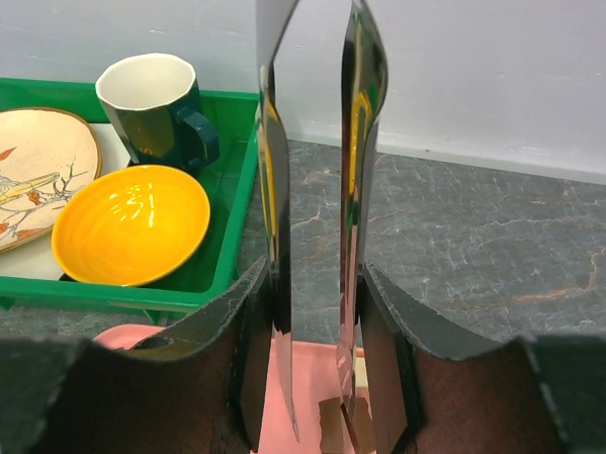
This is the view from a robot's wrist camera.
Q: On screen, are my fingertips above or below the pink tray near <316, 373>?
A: above
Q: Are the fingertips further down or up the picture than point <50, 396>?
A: up
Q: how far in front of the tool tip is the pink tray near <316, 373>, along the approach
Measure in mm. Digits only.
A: 22
